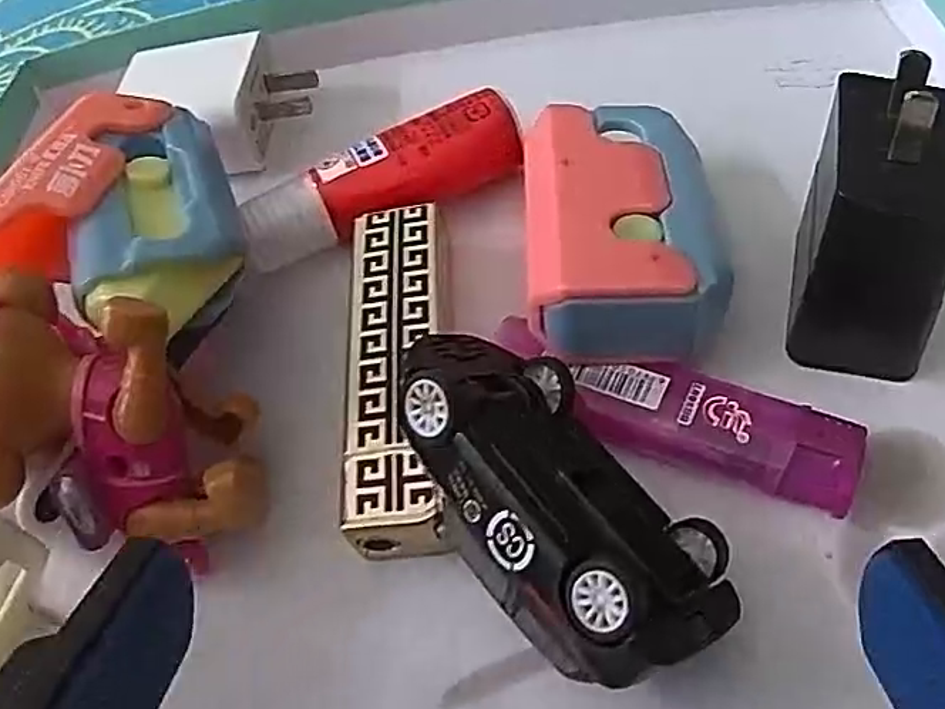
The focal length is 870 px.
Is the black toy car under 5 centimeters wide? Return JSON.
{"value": true}
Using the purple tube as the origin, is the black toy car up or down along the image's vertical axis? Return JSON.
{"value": "down"}
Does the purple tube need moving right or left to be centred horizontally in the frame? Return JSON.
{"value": "left"}
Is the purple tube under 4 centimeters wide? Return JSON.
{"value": true}
